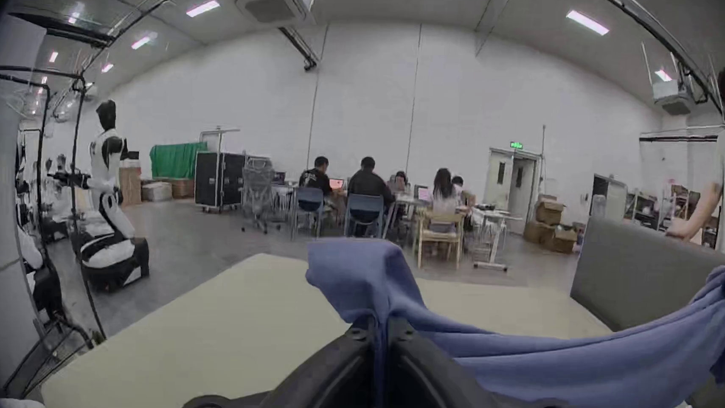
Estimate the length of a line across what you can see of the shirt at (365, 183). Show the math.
Actual span ≈ 55.1 cm
Opposite edges: (350, 179), (390, 191)
Span in the image = √((390 - 350)² + (191 - 179)²) = 42 px
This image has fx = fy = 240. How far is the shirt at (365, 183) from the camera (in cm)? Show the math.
Distance from the camera = focal length × actual span / span in the image = 240 × 55.1 / 42 = 314.9 cm
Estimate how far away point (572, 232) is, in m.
4.284
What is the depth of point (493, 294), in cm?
119.7
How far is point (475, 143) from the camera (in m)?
5.643
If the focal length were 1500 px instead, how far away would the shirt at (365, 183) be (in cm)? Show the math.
Distance from the camera = focal length × actual span / span in the image = 1500 × 55.1 / 42 = 1967.9 cm
